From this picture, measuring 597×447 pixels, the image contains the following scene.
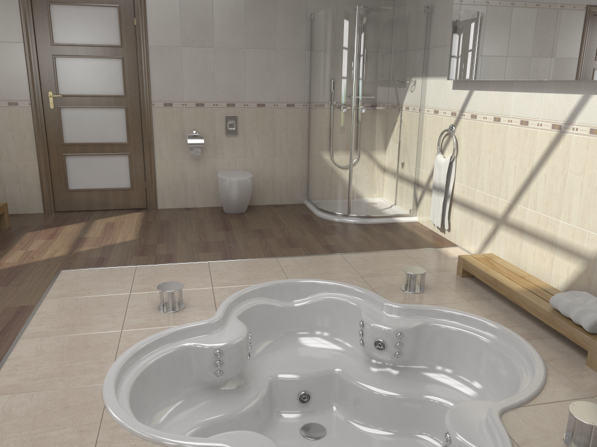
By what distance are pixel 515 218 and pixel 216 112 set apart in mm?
3014

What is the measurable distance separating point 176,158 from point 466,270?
3.06m

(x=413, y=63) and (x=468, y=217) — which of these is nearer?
(x=468, y=217)

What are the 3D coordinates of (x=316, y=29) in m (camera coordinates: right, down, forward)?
(0.17, -1.84, 4.89)

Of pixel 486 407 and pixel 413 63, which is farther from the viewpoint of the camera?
pixel 413 63

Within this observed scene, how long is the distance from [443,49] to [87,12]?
3179 millimetres

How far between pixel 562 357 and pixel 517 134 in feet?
5.04

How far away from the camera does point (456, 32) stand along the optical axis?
12.9 ft

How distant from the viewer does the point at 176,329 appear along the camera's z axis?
269cm

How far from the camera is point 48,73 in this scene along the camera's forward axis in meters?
4.73

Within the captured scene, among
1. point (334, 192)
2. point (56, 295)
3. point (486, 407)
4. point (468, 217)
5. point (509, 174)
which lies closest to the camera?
point (486, 407)

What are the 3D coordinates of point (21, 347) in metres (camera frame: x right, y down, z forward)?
(-1.35, 0.60, 2.52)

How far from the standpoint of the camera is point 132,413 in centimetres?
213

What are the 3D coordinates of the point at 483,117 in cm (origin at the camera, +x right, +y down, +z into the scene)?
(135, -78, 378)

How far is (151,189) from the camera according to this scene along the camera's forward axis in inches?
204

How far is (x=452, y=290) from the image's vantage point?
330 cm

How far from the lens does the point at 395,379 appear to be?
298cm

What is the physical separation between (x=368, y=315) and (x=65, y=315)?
1.71m

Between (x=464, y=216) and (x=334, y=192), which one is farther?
(x=334, y=192)

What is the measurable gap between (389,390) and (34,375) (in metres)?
1.80

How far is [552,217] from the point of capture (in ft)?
10.2

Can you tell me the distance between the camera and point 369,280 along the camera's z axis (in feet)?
11.3

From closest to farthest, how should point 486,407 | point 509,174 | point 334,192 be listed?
1. point 486,407
2. point 509,174
3. point 334,192
